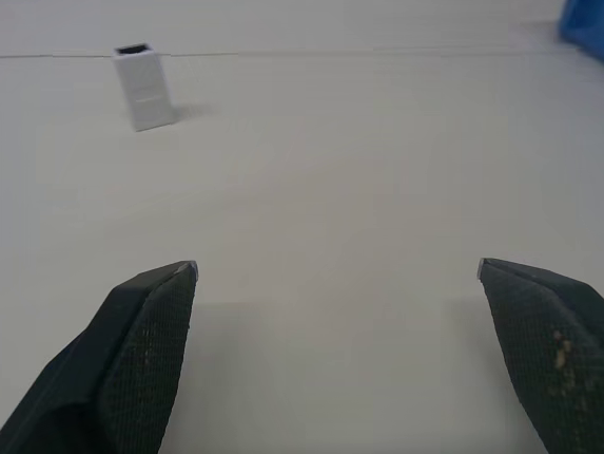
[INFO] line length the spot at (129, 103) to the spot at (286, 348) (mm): 148
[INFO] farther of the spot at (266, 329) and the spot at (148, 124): spot at (148, 124)
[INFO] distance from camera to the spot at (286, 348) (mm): 107
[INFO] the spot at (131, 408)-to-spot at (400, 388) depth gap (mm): 34
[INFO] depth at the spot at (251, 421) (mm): 93
